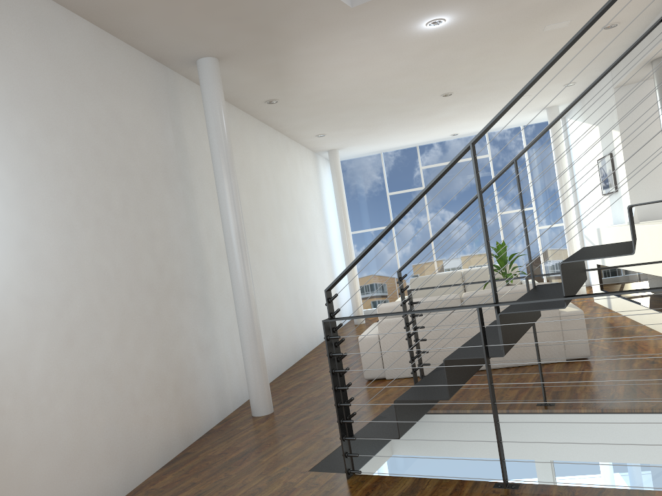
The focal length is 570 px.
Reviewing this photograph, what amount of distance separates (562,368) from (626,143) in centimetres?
300

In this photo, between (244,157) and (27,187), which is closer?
(27,187)

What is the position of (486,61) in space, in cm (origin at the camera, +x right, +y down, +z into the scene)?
(131, -170, 482)

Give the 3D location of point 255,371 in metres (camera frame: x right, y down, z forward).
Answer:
(-0.50, 0.72, 3.80)

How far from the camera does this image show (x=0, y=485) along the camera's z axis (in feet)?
6.76

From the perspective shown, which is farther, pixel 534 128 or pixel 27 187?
pixel 534 128

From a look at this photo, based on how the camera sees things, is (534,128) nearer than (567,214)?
No

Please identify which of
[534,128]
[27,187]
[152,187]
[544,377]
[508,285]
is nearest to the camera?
[27,187]

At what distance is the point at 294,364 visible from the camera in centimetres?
552

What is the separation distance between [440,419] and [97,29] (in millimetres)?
2893

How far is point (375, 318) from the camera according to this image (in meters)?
8.23

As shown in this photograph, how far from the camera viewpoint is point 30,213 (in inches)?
94.6

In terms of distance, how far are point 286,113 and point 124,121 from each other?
2479 millimetres

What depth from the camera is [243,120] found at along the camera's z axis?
517cm

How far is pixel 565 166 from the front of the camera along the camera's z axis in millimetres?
7163

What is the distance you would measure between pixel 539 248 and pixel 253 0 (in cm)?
631

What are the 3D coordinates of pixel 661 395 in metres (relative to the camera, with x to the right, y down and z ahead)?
(1.72, 0.69, 2.98)

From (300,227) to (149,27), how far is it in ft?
11.4

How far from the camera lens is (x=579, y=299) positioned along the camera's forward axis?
271 inches

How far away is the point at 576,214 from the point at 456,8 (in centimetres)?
528

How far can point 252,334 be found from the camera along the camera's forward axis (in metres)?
3.80

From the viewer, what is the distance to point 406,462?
8674 mm

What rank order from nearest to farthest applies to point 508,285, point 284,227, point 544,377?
point 544,377
point 508,285
point 284,227
